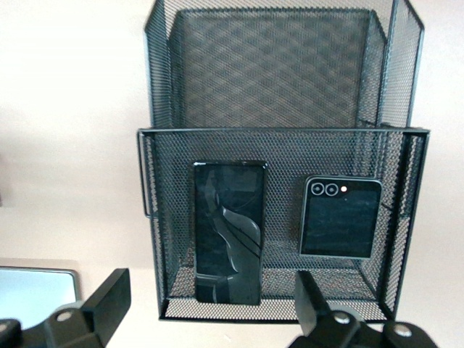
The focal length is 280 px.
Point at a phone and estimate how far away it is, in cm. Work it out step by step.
Position in the image: (341, 204)
Opposite edges: (301, 214), (376, 219)
Span in pixels = √((376 − 301)² + (219 − 214)²) = 75 px
Real span ≈ 7.2 cm
Distance from the camera = focal length × real span / span in pixels = 280 × 7.2 / 75 = 26.9 cm
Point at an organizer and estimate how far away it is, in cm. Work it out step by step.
Position in the image: (387, 155)
Opposite edges: (151, 225), (412, 225)
Span in pixels = 412 − 151 = 261 px
Real span ≈ 25.3 cm
Distance from the camera = focal length × real span / span in pixels = 280 × 25.3 / 261 = 27.1 cm
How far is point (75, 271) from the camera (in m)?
0.46
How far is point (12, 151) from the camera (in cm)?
40.7
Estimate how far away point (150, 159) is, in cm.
26.3
